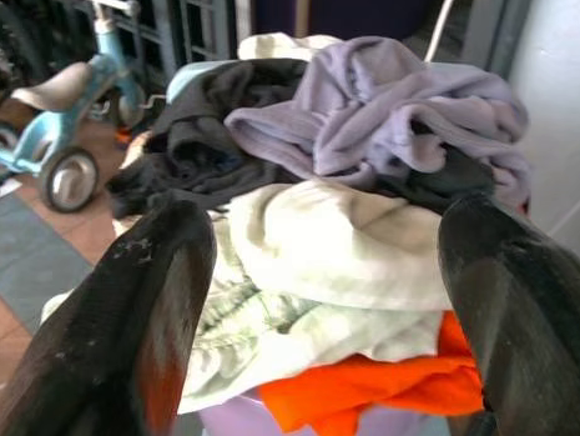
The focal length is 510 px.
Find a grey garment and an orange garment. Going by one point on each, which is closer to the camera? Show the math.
Grey garment: pixel (371, 114), depth: about 38.3 cm
Orange garment: pixel (326, 397), depth: about 29.0 cm
Depths: 29.0 < 38.3
Answer: orange garment
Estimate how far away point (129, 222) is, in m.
0.419
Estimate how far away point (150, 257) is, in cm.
7.4
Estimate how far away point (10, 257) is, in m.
1.209
